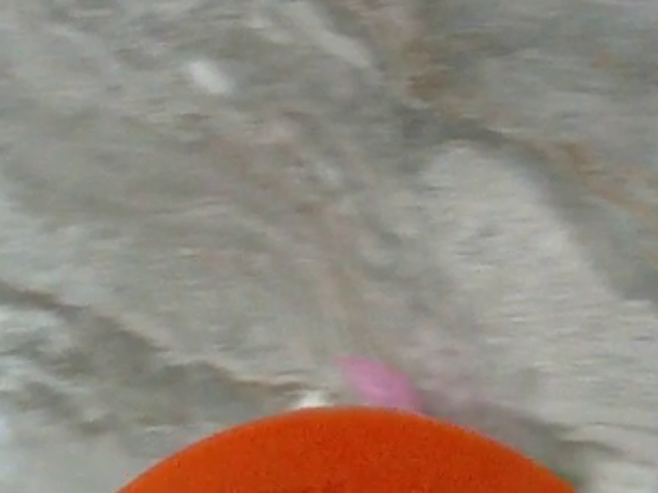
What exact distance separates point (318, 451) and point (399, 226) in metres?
0.29

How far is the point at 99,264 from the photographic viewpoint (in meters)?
0.45

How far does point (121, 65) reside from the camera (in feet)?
1.51

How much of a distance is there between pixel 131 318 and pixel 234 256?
0.07 meters

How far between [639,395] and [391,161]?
14.2cm

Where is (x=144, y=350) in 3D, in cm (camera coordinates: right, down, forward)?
(-9.2, 5.2, 42.0)

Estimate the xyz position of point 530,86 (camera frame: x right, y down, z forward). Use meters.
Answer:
(0.083, -0.065, 0.343)

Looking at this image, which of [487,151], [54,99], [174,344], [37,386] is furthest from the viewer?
[54,99]

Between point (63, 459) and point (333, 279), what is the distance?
18.1 centimetres

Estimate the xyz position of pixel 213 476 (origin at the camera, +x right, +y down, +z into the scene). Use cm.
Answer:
(-0.9, 1.8, 6.6)

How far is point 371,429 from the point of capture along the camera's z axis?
72mm

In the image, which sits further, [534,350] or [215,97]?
[215,97]

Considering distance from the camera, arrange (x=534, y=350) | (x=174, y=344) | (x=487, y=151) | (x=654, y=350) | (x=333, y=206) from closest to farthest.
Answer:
(x=654, y=350) → (x=534, y=350) → (x=487, y=151) → (x=333, y=206) → (x=174, y=344)

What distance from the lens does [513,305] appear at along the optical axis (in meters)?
0.33

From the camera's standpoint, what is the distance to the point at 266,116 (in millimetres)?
407

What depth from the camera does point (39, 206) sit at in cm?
47.6

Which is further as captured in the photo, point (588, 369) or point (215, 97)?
point (215, 97)

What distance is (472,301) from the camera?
340 mm

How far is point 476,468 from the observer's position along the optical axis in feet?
0.23

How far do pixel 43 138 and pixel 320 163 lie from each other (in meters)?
0.19

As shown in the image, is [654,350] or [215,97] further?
[215,97]

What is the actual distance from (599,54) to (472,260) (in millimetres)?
96

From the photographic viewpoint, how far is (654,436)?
0.30 metres
